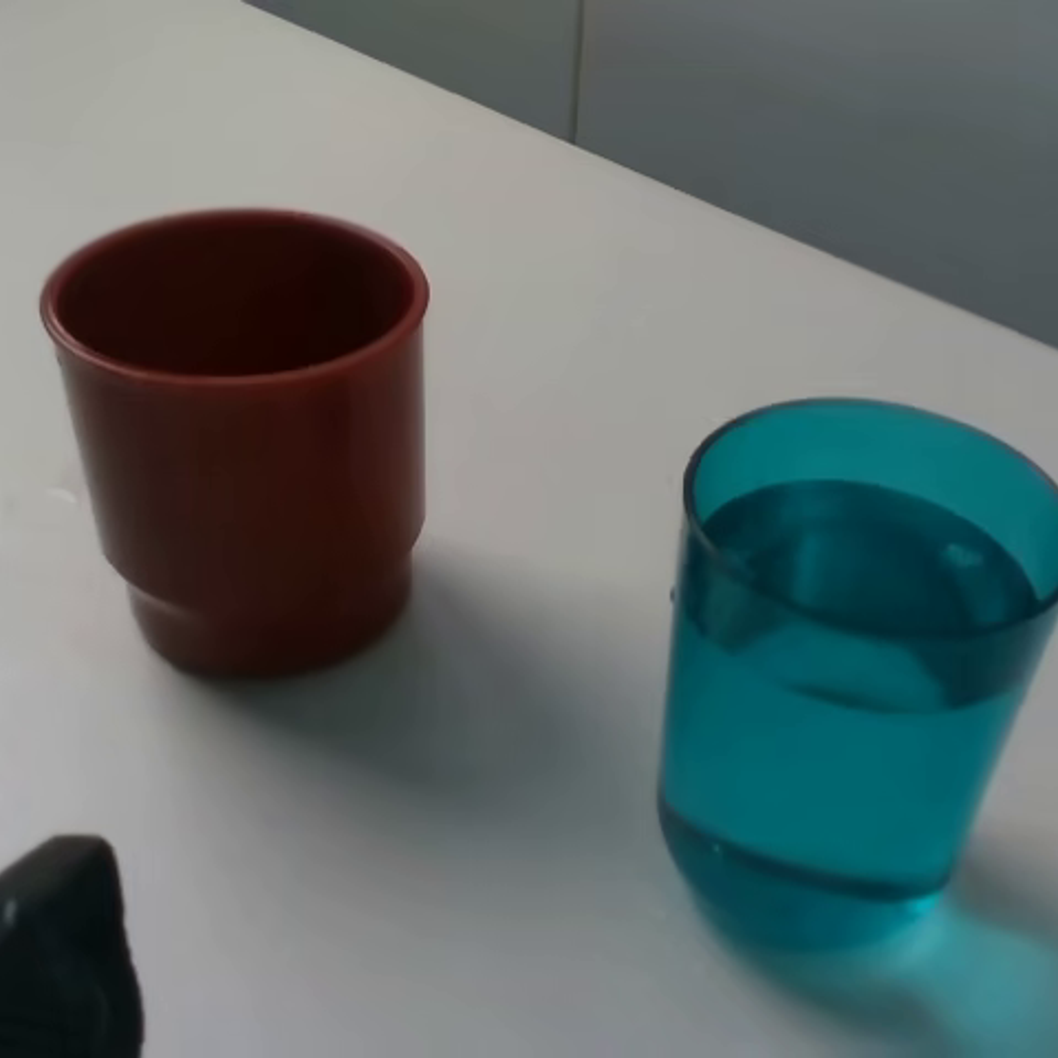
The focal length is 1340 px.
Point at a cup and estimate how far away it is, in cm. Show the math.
Position in the image: (860, 662)
Opposite edges: (671, 654), (1026, 688)
Size in the image = sqrt((1026 - 671)**2 + (688 - 654)**2) = 357 px
Physical size ~ 6.2 cm
Depth = focal length * physical size / size in the image = 1340 * 6.2 / 357 = 23.3 cm
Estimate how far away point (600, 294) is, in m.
0.458
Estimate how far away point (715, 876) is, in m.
0.269
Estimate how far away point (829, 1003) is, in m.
0.262
